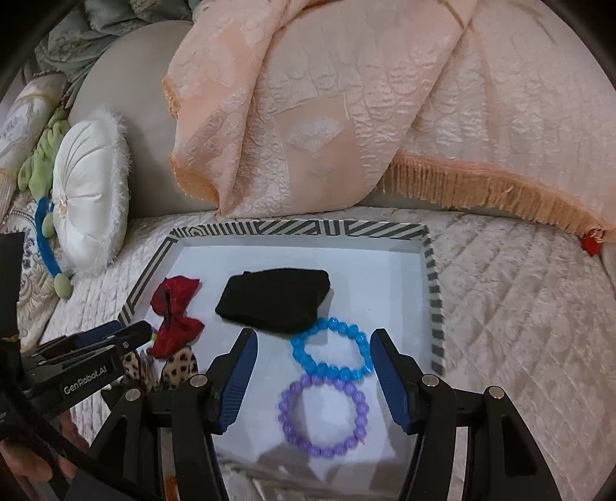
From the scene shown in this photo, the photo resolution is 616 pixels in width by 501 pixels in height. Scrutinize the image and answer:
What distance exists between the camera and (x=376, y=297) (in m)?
0.209

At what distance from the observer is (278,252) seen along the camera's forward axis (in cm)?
27.1

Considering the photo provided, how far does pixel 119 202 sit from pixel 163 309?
0.849 ft

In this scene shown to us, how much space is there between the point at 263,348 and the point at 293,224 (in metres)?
0.130

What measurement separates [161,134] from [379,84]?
385 mm

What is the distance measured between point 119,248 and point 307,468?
499 millimetres

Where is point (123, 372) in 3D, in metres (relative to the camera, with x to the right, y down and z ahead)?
(-0.114, 0.061, 0.103)

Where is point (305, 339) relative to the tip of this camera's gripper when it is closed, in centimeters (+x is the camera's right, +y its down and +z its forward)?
(-0.5, 1.9, 6.6)

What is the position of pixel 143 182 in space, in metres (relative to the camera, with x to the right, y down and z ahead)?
(-0.371, -0.202, 0.406)

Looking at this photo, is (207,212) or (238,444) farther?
(207,212)

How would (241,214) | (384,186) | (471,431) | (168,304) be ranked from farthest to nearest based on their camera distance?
(241,214), (384,186), (168,304), (471,431)

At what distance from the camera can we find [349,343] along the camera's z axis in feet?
0.615

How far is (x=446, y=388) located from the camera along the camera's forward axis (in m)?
0.067

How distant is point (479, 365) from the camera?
0.147m

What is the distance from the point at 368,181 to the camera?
0.797 feet

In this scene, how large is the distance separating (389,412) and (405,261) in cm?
14.4

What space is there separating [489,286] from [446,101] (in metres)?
0.187

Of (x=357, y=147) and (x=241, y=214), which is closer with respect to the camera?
(x=357, y=147)

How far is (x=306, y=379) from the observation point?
0.171 meters

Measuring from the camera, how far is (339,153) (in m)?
0.231

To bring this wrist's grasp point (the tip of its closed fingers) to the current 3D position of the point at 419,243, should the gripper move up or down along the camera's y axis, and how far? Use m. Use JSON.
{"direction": "up", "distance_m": 0.066}

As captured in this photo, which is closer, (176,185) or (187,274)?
(187,274)

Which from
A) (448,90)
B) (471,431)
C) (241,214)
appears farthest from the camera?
(241,214)

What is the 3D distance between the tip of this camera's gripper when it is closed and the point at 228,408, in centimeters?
6.7

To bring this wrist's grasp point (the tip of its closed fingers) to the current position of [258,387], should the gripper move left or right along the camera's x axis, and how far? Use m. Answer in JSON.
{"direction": "left", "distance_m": 0.043}

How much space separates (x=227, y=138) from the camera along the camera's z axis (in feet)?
0.833

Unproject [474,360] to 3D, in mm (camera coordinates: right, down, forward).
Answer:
(135, 72, 151)
